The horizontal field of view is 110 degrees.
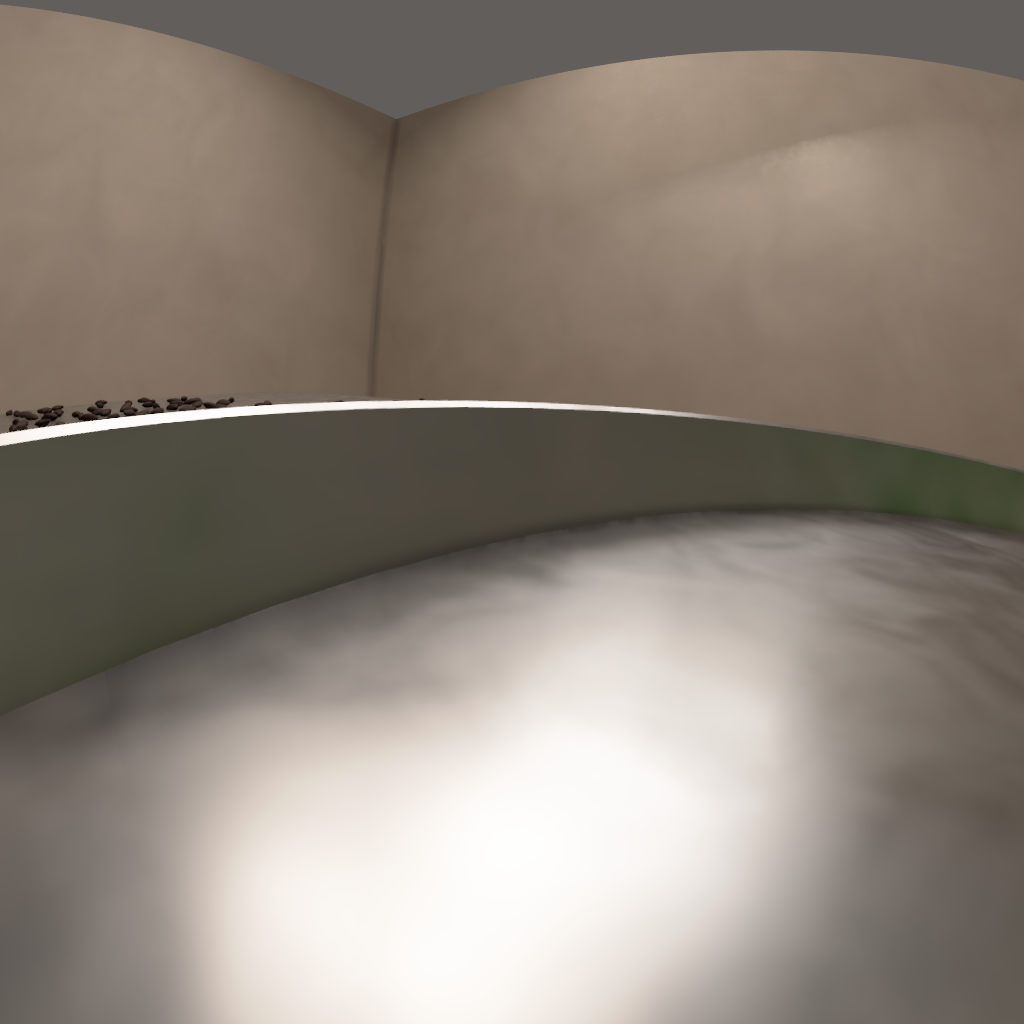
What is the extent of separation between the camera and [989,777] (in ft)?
0.234

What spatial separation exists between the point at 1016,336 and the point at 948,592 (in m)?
2.106

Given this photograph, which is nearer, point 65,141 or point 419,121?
point 65,141

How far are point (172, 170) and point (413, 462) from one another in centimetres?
255.6

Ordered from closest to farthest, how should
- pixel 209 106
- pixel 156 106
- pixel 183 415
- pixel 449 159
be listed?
pixel 183 415
pixel 156 106
pixel 209 106
pixel 449 159

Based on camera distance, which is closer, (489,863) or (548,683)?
(489,863)

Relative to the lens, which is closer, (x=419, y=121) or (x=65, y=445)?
(x=65, y=445)

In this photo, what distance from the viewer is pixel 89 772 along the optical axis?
0.064 metres

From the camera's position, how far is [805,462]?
0.327 metres

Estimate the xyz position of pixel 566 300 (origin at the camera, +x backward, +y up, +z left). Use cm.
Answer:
(-227.0, 95.6, -24.6)

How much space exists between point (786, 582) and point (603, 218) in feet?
7.683

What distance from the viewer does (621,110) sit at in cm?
191.7

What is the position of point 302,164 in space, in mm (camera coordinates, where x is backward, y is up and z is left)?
(-2210, 1806, 1089)

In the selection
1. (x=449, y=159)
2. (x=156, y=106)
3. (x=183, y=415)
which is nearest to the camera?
(x=183, y=415)

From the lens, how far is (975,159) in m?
1.163

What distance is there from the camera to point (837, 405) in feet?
5.682

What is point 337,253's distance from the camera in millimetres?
2576

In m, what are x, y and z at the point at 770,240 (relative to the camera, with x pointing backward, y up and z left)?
(-1.736, 1.068, -1.016)

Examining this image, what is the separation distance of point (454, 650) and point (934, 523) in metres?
0.394

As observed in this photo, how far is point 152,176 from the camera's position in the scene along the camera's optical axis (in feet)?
5.251

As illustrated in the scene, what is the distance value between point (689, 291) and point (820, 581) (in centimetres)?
209.1

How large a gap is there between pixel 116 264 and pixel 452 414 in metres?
2.368

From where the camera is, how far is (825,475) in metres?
0.332
